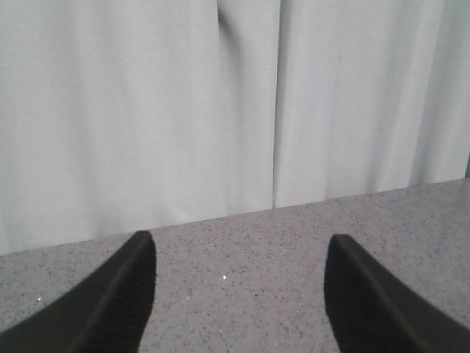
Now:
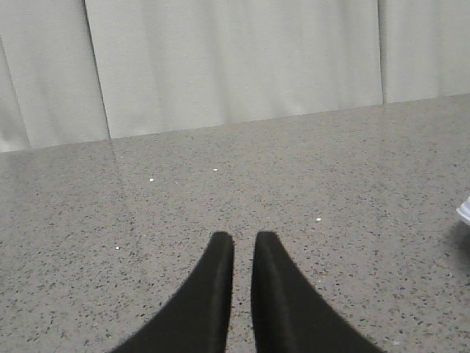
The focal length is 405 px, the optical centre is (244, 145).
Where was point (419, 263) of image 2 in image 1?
out of view
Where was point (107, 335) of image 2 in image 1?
out of view
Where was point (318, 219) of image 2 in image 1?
out of view
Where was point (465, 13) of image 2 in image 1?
[356, 122]
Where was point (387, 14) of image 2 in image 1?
[285, 125]
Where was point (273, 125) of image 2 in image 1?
hidden
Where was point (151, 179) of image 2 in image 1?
out of view
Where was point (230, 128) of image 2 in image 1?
[101, 246]
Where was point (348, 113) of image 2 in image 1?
[238, 225]
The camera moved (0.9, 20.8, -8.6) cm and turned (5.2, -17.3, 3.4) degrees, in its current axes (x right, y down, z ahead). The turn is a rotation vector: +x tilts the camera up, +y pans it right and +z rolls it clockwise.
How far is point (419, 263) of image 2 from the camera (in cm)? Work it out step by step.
In image 1: out of view, so can't triangulate
Depth by eye ≈ 27.1 cm
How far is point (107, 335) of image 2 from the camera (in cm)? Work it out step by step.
In image 1: out of view, so can't triangulate
Depth by eye ≈ 24.1 cm
